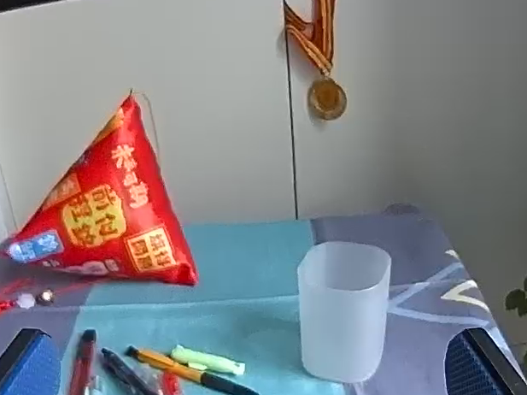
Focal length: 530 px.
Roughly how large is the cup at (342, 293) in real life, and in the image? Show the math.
True size ≈ 11.4 cm
Edge pixels: (337, 382), (346, 242)
Size in pixels = √((346 - 337)² + (382 - 242)²) = 140 px
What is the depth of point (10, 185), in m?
0.88
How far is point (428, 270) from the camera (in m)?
0.53
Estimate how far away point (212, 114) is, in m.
0.82
